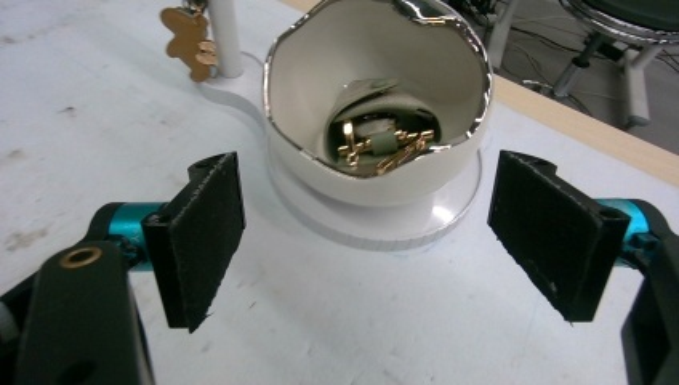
The bowl at (377, 105) or the spot at pixel (231, 217): which one is farther away from the camera? Answer: the bowl at (377, 105)
How far do you reckon the spot at pixel (148, 194) is from the bowl at (377, 105)? In mm, please. Roughly is fine. Answer: roughly 167 mm
What's the distance from my viewpoint to the spot at pixel (620, 363)? In mm, please. Roughly is fine. Answer: roughly 206 mm
